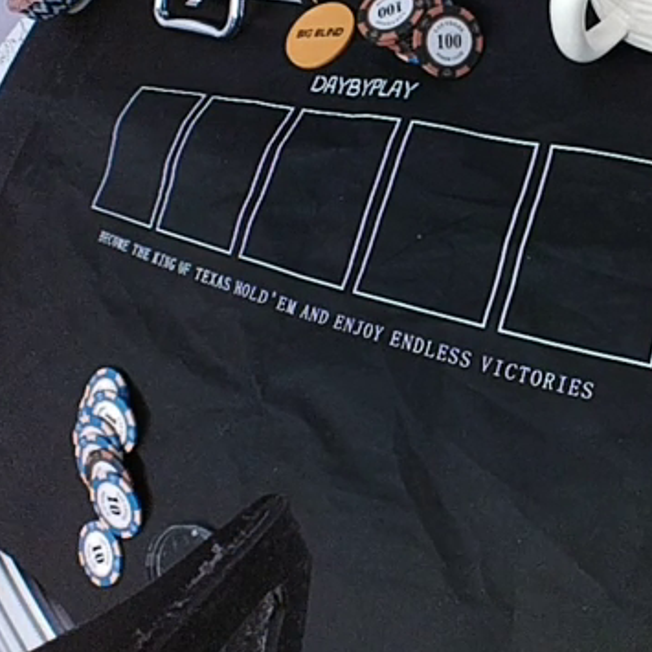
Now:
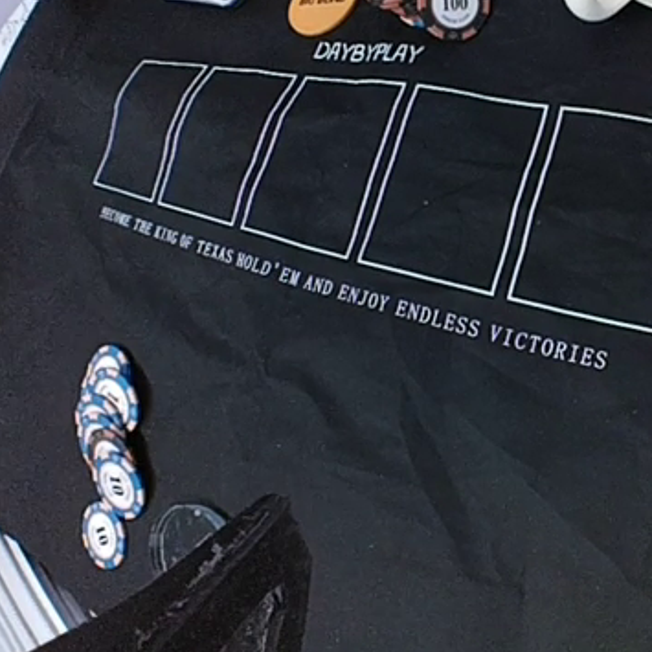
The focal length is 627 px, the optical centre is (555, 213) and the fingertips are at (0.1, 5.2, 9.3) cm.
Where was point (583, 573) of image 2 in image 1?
[570, 595]
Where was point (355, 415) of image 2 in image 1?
[350, 441]
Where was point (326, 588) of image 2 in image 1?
[323, 605]
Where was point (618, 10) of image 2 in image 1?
[607, 51]
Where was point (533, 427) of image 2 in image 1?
[522, 453]
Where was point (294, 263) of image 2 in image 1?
[291, 292]
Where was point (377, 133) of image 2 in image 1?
[372, 167]
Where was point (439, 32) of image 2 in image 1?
[434, 69]
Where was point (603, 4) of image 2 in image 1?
[593, 46]
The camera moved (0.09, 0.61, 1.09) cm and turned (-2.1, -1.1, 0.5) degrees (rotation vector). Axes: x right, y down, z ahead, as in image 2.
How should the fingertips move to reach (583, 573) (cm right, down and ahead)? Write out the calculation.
Same point in image 1: (570, 595)
Lens distortion: too large to triangulate
Estimated depth: about 22.4 cm
Right of the camera: about 1.1 cm
Down from the camera: about 14.5 cm
Offset = (right, down, depth) - fingertips = (1.1, 14.5, 22.4) - (0.1, 5.2, 9.3) = (1.0, 9.3, 13.1) cm
Would the fingertips close on that exact spot? no
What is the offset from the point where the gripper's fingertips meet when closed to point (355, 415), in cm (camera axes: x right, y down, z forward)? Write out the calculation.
Same point in image 1: (350, 441)
Lens distortion: too large to triangulate
Estimated depth: about 26.2 cm
Right of the camera: about -9.0 cm
Down from the camera: about 9.1 cm
Offset = (right, down, depth) - fingertips = (-9.0, 9.1, 26.2) - (0.1, 5.2, 9.3) = (-9.1, 3.9, 16.9) cm
Would the fingertips close on that exact spot? no
